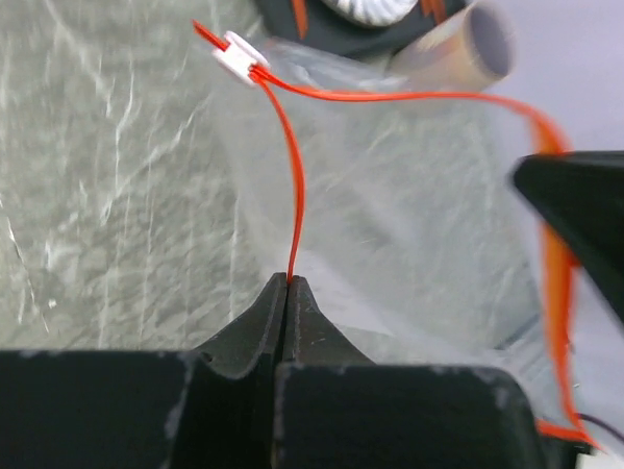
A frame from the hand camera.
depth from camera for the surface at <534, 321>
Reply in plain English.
The depth of the surface at <534, 321> is 62.7 cm.
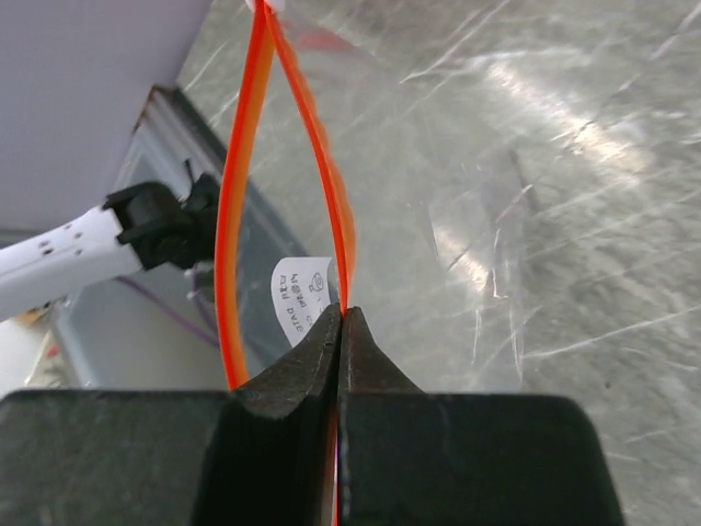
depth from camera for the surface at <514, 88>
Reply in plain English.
The depth of the surface at <514, 88> is 36.4 cm.
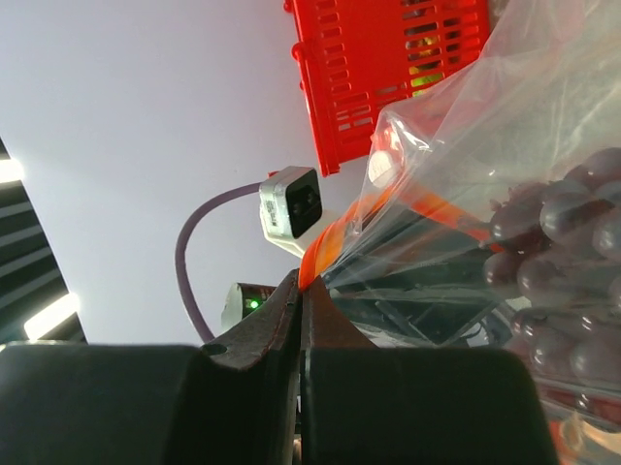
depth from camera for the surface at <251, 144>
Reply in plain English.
The depth of the surface at <251, 144> is 77.4 cm.
